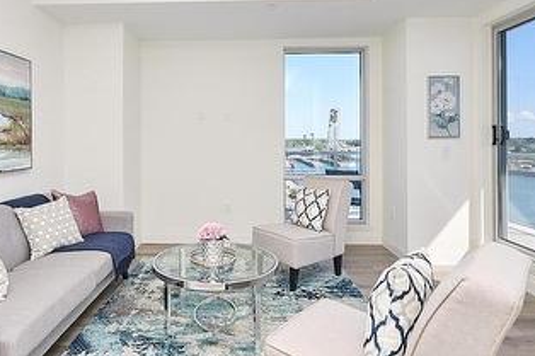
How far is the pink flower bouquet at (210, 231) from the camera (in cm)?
253.5
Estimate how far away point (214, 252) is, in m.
2.52
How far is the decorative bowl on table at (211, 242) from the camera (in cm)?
253.1
